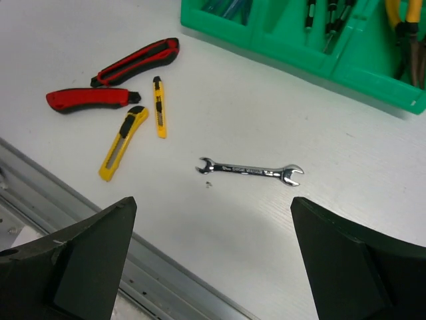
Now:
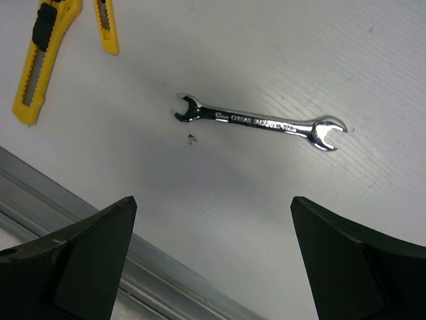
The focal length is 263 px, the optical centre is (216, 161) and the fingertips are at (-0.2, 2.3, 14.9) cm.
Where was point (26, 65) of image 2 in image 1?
[112, 146]
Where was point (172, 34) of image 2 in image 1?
[197, 126]
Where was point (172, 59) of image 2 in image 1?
[197, 139]
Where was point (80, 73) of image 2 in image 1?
[142, 149]
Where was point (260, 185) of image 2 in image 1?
[253, 213]
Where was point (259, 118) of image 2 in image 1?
[249, 168]
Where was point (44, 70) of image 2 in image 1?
[122, 148]
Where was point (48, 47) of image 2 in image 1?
[127, 135]
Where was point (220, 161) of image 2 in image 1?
[226, 198]
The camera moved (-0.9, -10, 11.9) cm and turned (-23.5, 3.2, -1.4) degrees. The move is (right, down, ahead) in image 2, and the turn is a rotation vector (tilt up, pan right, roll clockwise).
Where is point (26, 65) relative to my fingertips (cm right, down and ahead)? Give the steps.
Same point in image 1: (112, 146)
Lens distortion: small
With the camera's turn undone = (112, 146) rotated by (23.5, -3.2, 1.4) degrees = (82, 23)
Parallax in x = 82 - 26 = 56 px
Pixels from centre = 82 - 216 = -134 px
Depth = (focal length * move right - pixels from centre * move ahead) / parallax = (263 * (-0.9) - (-134) * 11.9) / 56 = (-236.7 - (-1594.6)) / 56 = 1357.9 / 56 = 24.2 cm
Right of the camera: about -17.8 cm
Down from the camera: about -8.9 cm
Offset = (right, down, depth) - fingertips = (-17.8, -8.9, 24.2) - (-0.2, 2.3, 14.9) = (-17.6, -11.2, 9.3) cm
Between the fingers? no
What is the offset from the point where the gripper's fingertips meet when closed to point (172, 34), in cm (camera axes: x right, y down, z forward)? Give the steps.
Same point in image 1: (197, 126)
Lens distortion: small
With the camera's turn undone = (197, 126) rotated by (23.5, -3.2, 1.4) degrees = (180, 1)
Parallax in y = 1 - 34 = -33 px
Pixels from centre = 1 - 161 = -160 px
Depth = (focal length * move down - pixels from centre * move ahead) / parallax = (263 * (-10) - (-160) * 11.9) / (-33) = (-2630 - (-1904)) / (-33) = -726 / (-33) = 22.0 cm
Right of the camera = (x - centre x) * depth / focal length = (172 - 216) * 22.0 / 263 = -3.7 cm
Down from the camera = (y - centre y) * depth / focal length = (34 - 161) * 22.0 / 263 = -10.6 cm
Offset = (right, down, depth) - fingertips = (-3.7, -10.6, 22.0) - (-0.2, 2.3, 14.9) = (-3.5, -12.9, 7.1) cm
Between the fingers? no
